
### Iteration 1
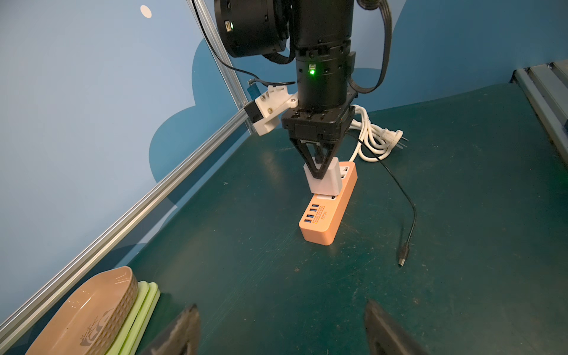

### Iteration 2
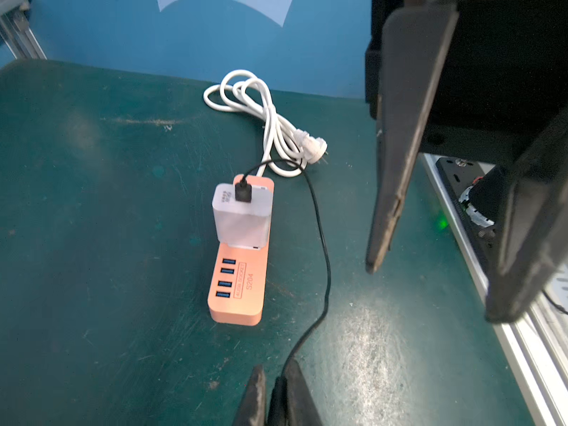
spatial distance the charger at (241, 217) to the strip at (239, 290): 2.4 inches.
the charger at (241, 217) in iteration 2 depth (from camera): 8.0 inches.
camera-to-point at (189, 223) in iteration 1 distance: 18.2 inches.
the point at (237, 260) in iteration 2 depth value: 8.8 inches.
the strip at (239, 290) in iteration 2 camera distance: 8.2 inches.
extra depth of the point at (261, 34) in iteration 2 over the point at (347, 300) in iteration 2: 6.7 inches.
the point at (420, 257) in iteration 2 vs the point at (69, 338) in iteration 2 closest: The point at (69, 338) in iteration 2.
